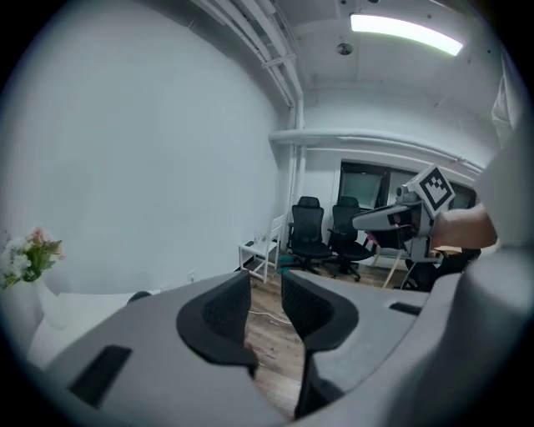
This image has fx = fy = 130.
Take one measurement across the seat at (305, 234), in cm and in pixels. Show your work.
Physical span ≈ 51.2 cm
Edge pixels: (289, 238), (321, 232)
Apparent span = sqrt((321 - 289)^2 + (238 - 232)^2) = 33 px
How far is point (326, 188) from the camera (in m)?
2.14
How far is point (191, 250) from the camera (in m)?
1.01
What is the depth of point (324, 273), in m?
1.75
